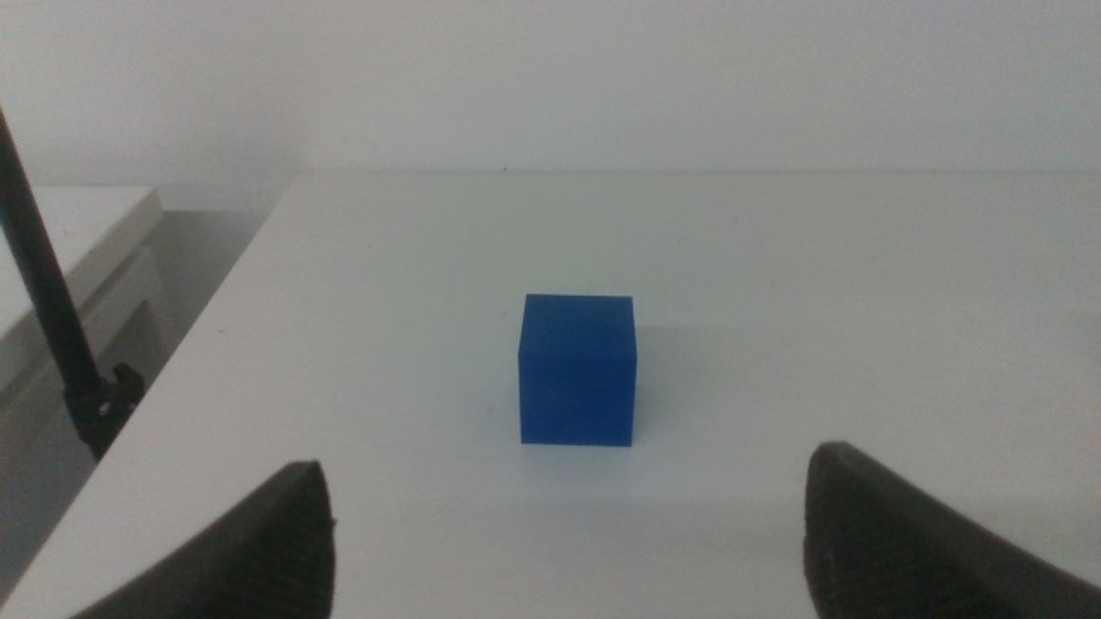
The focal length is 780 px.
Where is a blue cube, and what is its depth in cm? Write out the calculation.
Position in the image: (580, 368)
Endpoints: (577, 296), (577, 444)
Span in the image = 444 - 296 = 148 px
Real span ~ 6.7 cm
Distance from the camera = focal length * real span / span in the image = 780 * 6.7 / 148 = 35.3 cm
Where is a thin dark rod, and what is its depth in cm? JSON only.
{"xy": [52, 293], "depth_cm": 43.3}
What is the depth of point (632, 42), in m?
0.576
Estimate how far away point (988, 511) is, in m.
0.319
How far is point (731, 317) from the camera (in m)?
0.444
